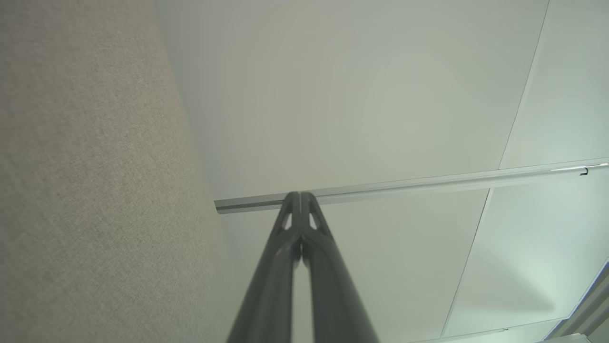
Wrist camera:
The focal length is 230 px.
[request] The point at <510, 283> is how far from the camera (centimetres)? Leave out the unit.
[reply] 109.6
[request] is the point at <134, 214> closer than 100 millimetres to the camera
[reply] Nope.
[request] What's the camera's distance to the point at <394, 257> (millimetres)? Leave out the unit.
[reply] 971
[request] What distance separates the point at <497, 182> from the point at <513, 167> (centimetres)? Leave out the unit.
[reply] 7.1
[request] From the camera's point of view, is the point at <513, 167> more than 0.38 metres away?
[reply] Yep.
